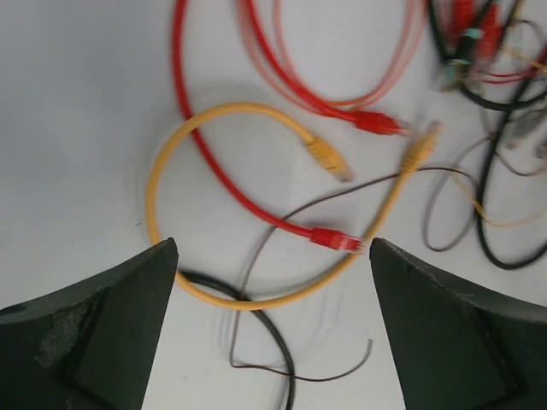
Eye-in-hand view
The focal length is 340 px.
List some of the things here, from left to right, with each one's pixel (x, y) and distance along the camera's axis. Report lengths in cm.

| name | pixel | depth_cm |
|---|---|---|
| red ethernet cable | [337, 240] | 23.8 |
| red ethernet cable | [378, 123] | 22.8 |
| yellow ethernet cable | [420, 149] | 24.9 |
| thin yellow wire | [481, 212] | 30.8 |

